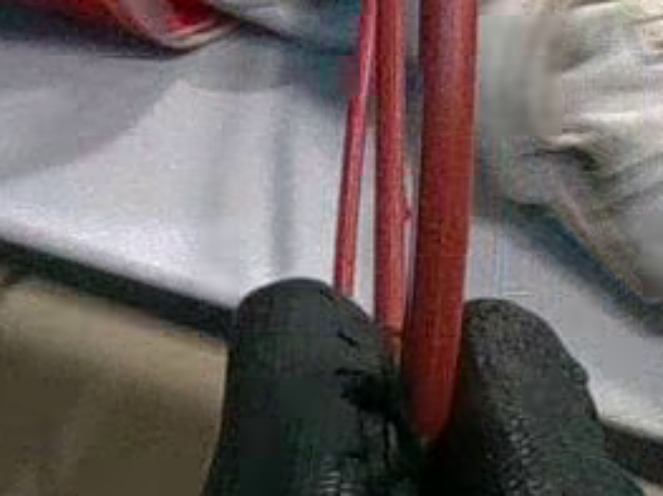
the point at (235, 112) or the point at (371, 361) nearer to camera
point at (371, 361)
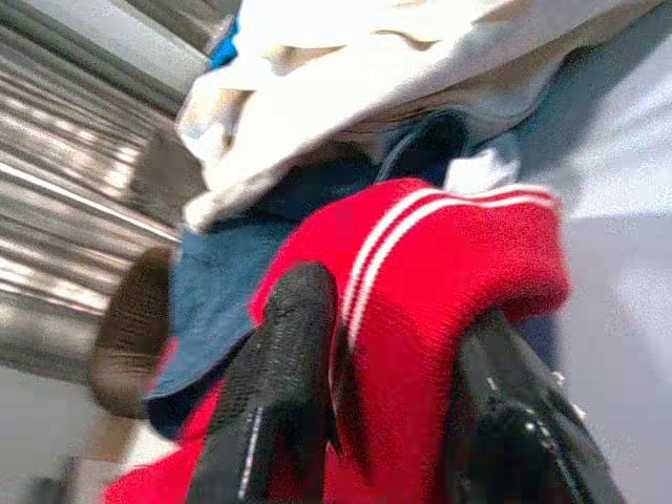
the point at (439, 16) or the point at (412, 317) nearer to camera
point at (412, 317)
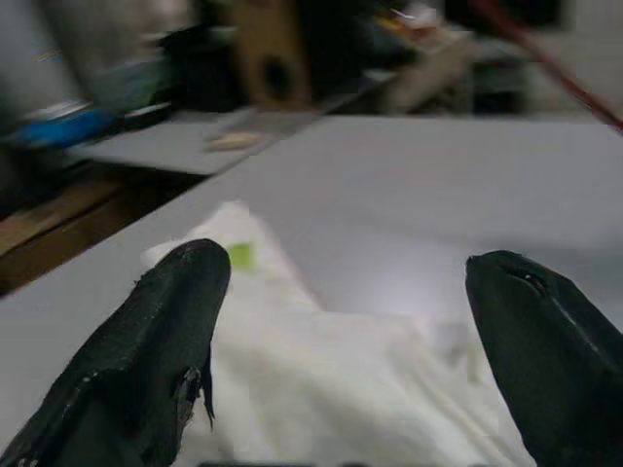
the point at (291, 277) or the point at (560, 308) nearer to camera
point at (560, 308)
